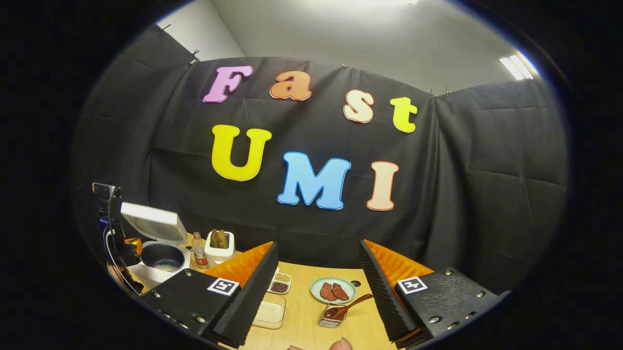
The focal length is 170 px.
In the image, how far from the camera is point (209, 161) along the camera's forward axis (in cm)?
76.8

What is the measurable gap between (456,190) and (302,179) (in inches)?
33.86

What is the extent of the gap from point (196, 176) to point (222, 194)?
19.6 centimetres

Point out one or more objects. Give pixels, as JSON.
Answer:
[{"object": "wooden spoon", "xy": [349, 308]}, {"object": "chopstick holder", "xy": [329, 322]}]

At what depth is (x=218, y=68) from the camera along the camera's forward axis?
29.50 inches

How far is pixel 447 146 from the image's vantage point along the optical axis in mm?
772

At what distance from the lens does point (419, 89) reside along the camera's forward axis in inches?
36.17

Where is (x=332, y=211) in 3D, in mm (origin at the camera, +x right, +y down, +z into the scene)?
(110, 216, 843)

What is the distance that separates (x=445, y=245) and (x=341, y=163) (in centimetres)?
78.0

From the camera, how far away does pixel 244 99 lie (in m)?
0.780

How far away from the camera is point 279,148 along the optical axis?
80.9 centimetres

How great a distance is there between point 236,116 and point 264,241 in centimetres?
76.9

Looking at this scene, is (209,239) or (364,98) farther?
(364,98)

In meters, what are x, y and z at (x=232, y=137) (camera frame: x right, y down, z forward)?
(-0.409, -0.219, 0.774)

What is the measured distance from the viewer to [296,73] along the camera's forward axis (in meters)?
0.819

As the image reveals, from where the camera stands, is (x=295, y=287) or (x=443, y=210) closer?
(x=295, y=287)

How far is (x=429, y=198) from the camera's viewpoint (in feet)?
2.602

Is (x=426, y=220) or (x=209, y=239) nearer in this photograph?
(x=209, y=239)
